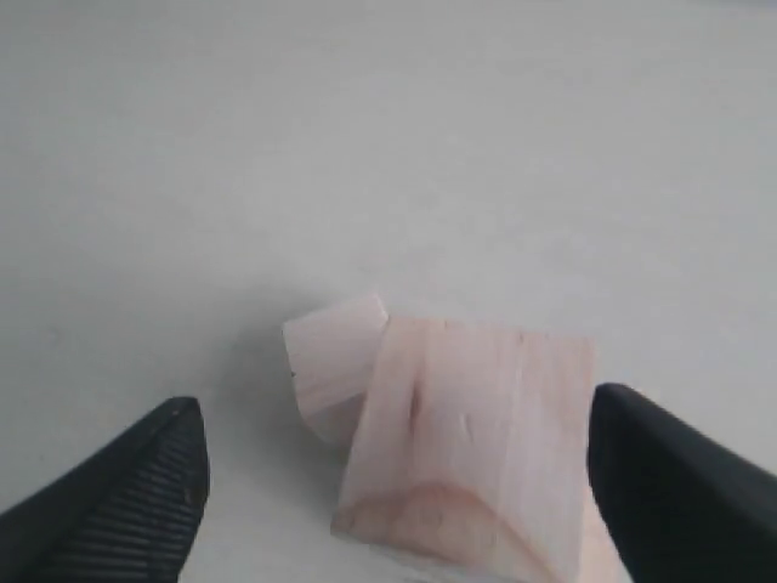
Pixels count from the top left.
the curved-grain cube at (469, 439) sideways correction (cm; positive means right): 1.9
the smaller cube at (330, 358) side relative to gripper (left/right): left
TCP to the smaller cube at (330, 358) along tool axis (cm): 13.6
